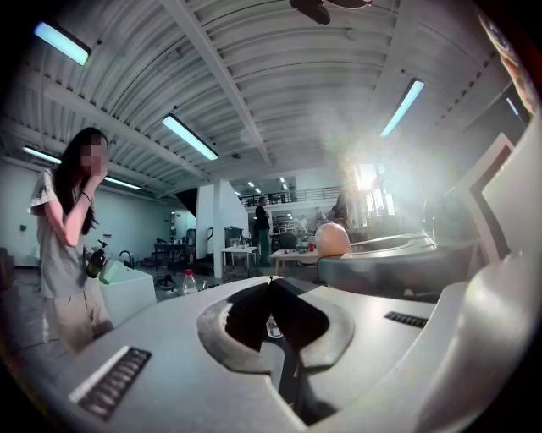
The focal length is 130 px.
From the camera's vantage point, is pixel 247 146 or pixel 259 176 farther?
pixel 259 176

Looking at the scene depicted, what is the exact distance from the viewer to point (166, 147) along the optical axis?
2247mm

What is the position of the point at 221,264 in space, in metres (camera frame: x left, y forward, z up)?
(1.363, 3.286, -1.345)

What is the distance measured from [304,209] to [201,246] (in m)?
3.817

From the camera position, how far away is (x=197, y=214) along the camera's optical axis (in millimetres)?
3960

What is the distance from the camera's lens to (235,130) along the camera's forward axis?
85.53 inches

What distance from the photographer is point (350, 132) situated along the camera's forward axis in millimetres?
2211

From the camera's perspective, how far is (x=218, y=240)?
3.408 metres

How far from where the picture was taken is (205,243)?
13.498 ft

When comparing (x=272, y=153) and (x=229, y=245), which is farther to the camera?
(x=229, y=245)

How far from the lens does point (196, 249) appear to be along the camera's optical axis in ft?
12.786

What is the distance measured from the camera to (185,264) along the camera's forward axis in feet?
12.337

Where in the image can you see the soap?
[332, 239]

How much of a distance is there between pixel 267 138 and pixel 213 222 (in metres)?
2.640

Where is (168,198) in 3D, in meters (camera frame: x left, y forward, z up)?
(4.446, 4.720, 0.758)

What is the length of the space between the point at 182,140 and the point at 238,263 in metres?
3.467

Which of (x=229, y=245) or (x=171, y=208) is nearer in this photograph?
(x=229, y=245)

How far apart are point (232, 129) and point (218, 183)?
1871 millimetres
